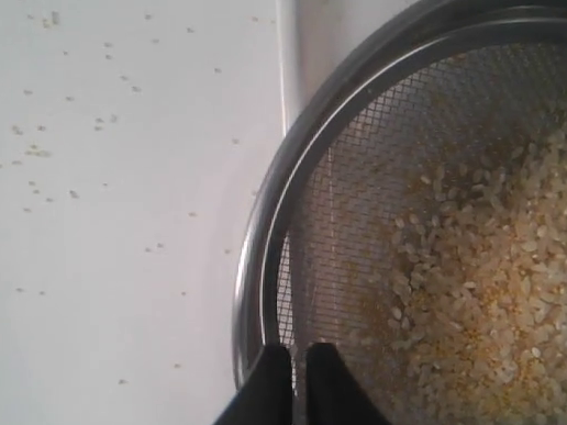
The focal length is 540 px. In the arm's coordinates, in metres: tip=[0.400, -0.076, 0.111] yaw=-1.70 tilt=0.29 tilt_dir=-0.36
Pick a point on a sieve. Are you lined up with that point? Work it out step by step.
Sieve: at (452, 85)
Where the gripper would land: (280, 309)
Error right in the image ≈ 0.061 m
Error up in the image ≈ 0.082 m
Image right, in the arm's axes = (cos(yaw), sin(yaw)) = (cos(-1.70), sin(-1.70)) = (-0.129, -0.992)
Image up, in the arm's axes = (-sin(yaw), cos(yaw)) = (0.992, -0.129)
Move = error right * image right + error up * image up = 0.061 * (-0.129, -0.992) + 0.082 * (0.992, -0.129) = (0.073, -0.071) m
New position = tip + move = (0.400, -0.076) + (0.073, -0.071) = (0.473, -0.147) m
Distance to move = sqrt(0.073^2 + (-0.071)^2) = 0.102 m
Lined up (within 0.02 m)? 0.102 >= 0.02, so no
